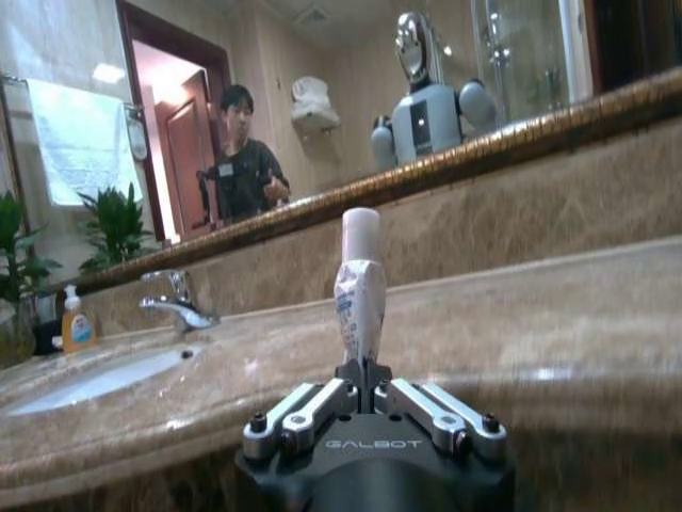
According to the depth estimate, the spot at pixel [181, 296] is 860 millimetres from the camera.
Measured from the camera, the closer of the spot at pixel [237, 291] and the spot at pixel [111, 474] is the spot at pixel [111, 474].
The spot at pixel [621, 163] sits 467 millimetres from the camera.
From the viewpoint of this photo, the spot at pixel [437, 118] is 1413 millimetres away.
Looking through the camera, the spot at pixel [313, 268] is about 788 millimetres away.
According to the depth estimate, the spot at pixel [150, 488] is 305 millimetres from the camera.
